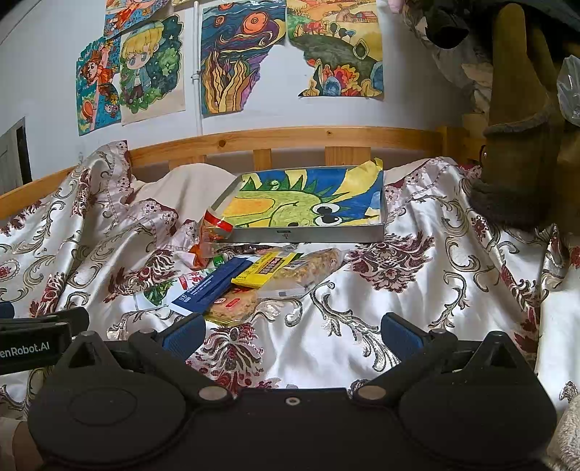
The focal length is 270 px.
Depth to the cereal bar at (308, 270), please.
(A) 4 cm
(B) 16 cm
(C) 31 cm
(D) 8 cm
C

What's the depth of the wooden bed rail at (290, 136) in this frame?
(A) 446 cm
(B) 123 cm
(C) 235 cm
(D) 65 cm
D

What distance is there between the blue packet at (214, 284) and the cereal bar at (308, 270)?
(A) 19 cm
(B) 12 cm
B

does the blue packet at (214, 284) sit closer to the lens than the shallow grey tray at (308, 236) does
(A) No
(B) Yes
B

Quick sanity check: the red-orange packet at (214, 228) more than 30 cm out from the camera?
(A) Yes
(B) No
A

